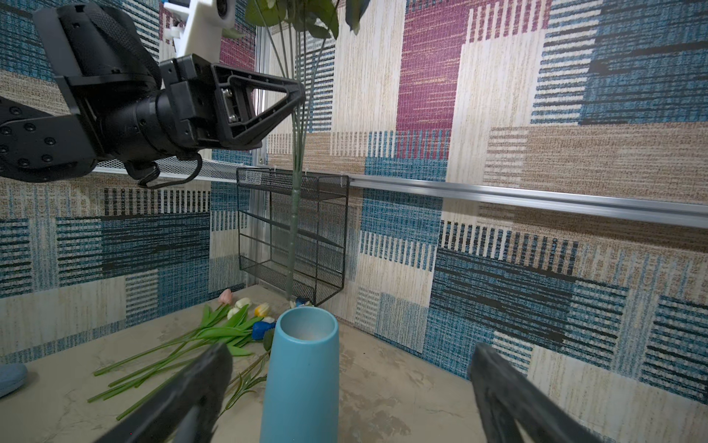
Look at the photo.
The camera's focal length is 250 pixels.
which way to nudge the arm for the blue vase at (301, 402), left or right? left
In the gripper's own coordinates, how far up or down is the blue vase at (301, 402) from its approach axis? 18.3 cm down
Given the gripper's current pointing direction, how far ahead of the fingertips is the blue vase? approx. 8.6 cm
